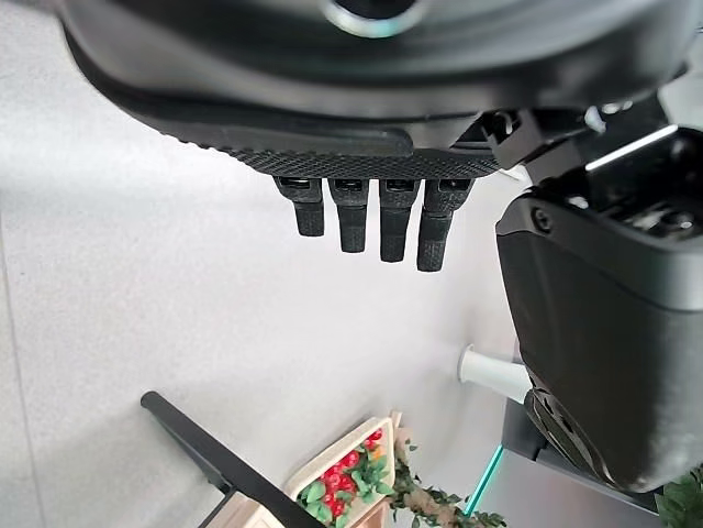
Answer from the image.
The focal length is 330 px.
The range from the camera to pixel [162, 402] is 60 cm.
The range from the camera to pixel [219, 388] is 74 cm.
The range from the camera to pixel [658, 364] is 6 cm.
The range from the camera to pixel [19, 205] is 45 cm.
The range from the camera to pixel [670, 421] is 7 cm.
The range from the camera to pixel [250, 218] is 73 cm.
